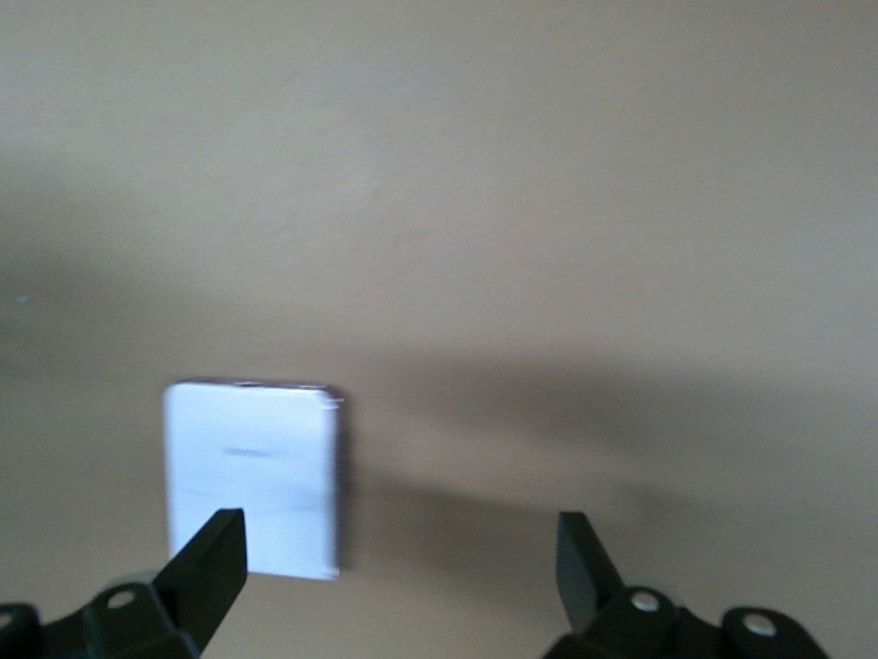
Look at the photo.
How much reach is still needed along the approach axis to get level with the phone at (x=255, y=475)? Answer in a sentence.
In the gripper's forward direction, the gap from the tips to the phone at (x=255, y=475) measures 2.5 inches.

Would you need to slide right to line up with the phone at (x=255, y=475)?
No

